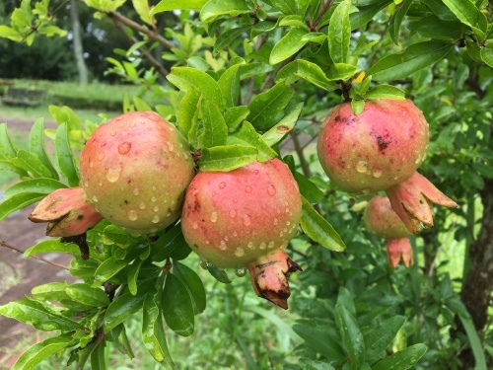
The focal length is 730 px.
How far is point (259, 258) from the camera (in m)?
0.37
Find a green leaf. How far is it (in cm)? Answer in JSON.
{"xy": [409, 60], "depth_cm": 41.4}
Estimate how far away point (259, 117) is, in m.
0.40
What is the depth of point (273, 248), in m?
0.37
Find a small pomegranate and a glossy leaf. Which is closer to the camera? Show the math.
Small pomegranate: pixel (124, 179), depth ~ 35.4 cm
Glossy leaf: pixel (177, 306), depth ~ 43.2 cm
Compare the depths: 35.4 < 43.2
Closer to the camera: small pomegranate
